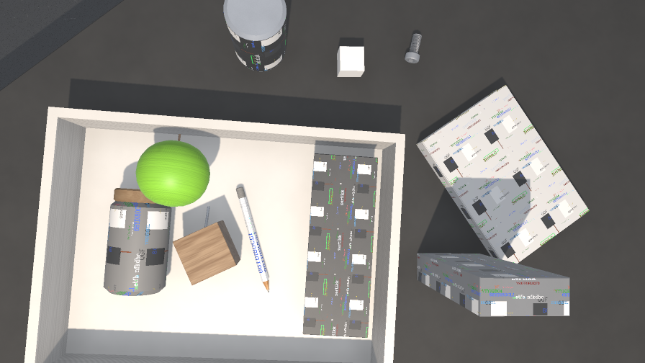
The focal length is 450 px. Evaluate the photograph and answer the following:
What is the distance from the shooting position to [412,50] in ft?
1.964

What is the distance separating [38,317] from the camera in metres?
0.486

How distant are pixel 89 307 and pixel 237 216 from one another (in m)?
0.211

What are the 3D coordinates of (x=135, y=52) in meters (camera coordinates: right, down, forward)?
(-0.240, -0.165, 0.581)

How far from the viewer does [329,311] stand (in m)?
0.510

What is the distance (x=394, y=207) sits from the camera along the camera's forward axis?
1.723ft

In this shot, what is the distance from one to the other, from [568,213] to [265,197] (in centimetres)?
39.7

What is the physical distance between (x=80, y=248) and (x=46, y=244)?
0.236 feet

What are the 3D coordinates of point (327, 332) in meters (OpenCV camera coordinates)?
(0.005, 0.170, 0.509)

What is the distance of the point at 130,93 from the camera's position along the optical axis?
0.578 m

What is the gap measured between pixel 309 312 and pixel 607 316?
423 mm

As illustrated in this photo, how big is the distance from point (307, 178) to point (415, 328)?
0.798 ft

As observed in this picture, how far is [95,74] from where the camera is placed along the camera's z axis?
57.5 centimetres

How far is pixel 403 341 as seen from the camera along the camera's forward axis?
0.595 metres

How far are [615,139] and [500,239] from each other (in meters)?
0.228

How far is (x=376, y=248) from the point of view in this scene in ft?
1.948

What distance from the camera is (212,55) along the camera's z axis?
0.589 meters

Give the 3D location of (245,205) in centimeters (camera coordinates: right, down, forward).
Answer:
(-9.8, 3.0, 57.2)
